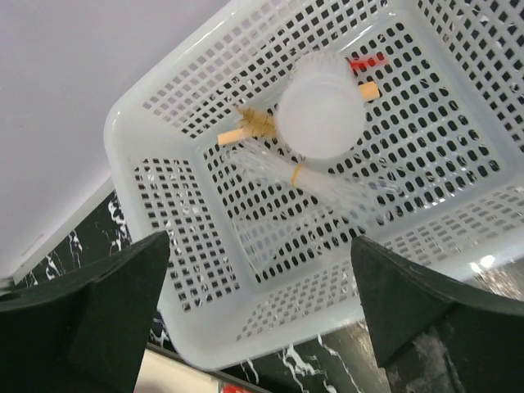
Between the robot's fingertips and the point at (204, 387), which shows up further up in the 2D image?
The robot's fingertips.
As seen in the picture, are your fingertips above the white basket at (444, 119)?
No.
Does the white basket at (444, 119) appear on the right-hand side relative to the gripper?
Yes.
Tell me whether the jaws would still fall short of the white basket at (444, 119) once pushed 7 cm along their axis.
Yes.
